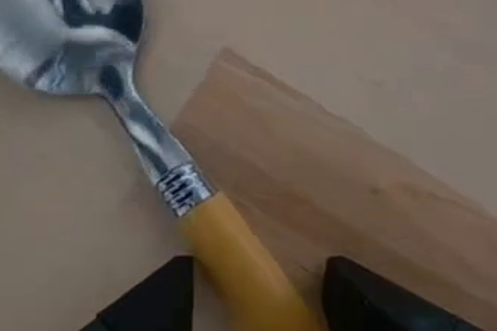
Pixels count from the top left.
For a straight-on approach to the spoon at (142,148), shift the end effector 0.03 meters left and 0.03 meters up.
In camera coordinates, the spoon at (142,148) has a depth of 0.11 meters.
